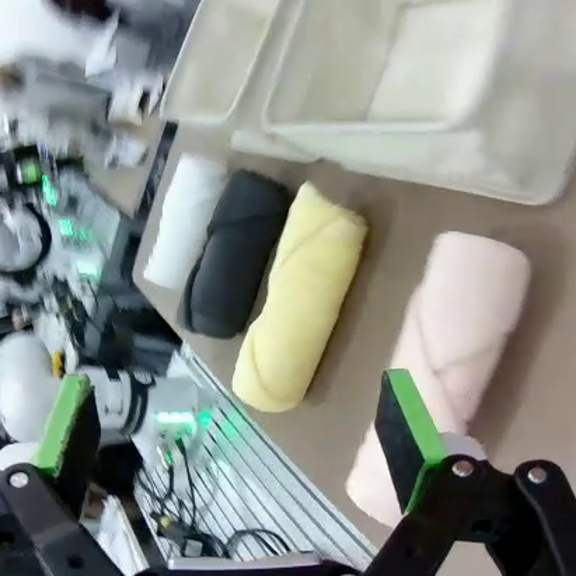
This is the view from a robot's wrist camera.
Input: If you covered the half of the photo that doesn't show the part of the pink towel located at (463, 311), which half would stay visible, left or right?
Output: right
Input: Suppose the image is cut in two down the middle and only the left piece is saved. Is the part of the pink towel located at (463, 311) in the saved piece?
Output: no
